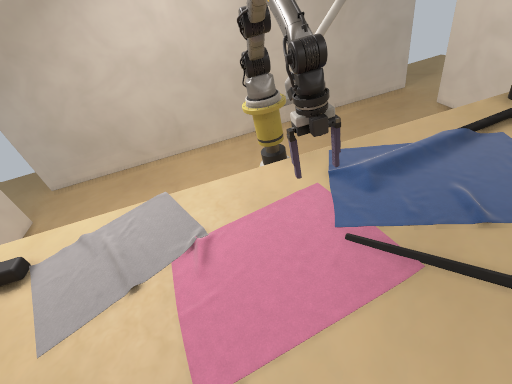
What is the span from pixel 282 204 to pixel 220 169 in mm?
1723

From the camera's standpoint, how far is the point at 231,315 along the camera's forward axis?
1.813ft

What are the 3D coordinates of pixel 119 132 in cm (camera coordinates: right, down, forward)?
(-133.6, -58.2, 262.6)

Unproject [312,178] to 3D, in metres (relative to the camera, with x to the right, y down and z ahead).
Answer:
(0.181, -0.043, 0.859)

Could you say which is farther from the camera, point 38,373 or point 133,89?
point 133,89

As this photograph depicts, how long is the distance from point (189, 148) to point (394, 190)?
244.2 centimetres

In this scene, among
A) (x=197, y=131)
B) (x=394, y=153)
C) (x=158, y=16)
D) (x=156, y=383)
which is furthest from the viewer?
(x=197, y=131)

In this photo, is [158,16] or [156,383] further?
[158,16]

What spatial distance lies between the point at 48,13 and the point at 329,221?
2625 millimetres

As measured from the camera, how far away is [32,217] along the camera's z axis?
248.1 cm

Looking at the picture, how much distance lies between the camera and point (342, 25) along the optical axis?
2.51 metres

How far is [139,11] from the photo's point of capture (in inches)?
84.04

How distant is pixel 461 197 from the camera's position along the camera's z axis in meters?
0.66

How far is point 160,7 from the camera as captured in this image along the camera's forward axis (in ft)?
7.05

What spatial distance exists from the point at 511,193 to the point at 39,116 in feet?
10.41

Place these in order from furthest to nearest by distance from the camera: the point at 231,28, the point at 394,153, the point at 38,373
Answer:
the point at 231,28 → the point at 394,153 → the point at 38,373

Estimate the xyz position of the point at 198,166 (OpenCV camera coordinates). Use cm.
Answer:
(-55.3, -24.5, 257.9)

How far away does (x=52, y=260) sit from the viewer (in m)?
0.81

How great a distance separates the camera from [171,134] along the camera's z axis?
274.6 cm

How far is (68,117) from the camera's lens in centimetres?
245.6

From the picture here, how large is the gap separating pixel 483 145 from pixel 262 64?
741 millimetres

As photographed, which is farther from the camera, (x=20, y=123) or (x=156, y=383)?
(x=20, y=123)

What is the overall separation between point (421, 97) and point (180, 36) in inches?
94.46
